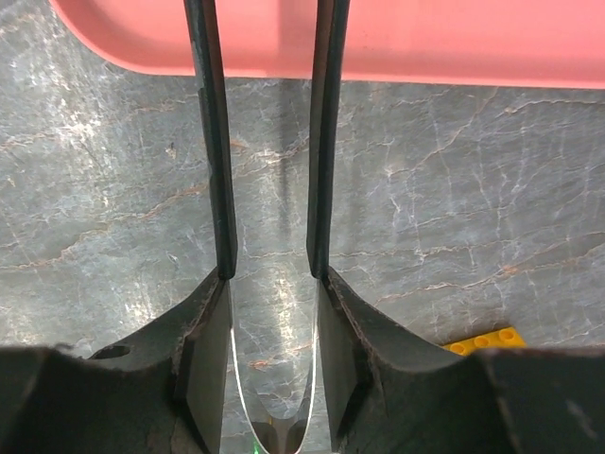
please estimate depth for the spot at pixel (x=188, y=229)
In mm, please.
199 millimetres
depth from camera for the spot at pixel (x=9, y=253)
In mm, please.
193 millimetres
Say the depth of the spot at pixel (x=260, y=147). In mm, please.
181 millimetres
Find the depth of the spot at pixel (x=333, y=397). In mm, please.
107 millimetres
